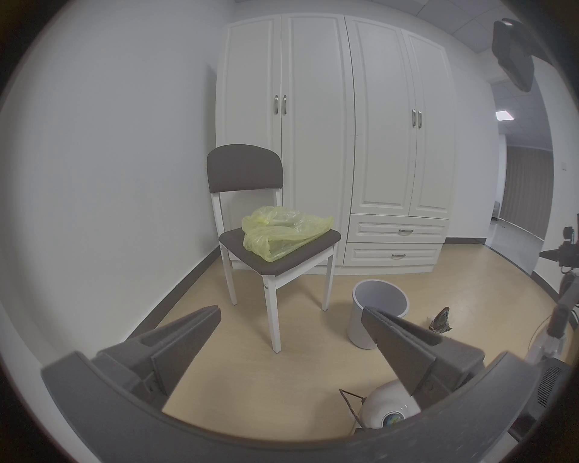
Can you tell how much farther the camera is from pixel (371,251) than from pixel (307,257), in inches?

around 19.3 inches

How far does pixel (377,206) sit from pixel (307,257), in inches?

around 25.5 inches

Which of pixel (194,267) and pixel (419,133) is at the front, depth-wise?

pixel (419,133)

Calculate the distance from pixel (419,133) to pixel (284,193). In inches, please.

around 35.6 inches

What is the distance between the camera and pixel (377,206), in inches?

around 33.4 inches

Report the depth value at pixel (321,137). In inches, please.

around 29.5 inches

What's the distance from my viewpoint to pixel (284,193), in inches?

around 34.7 inches

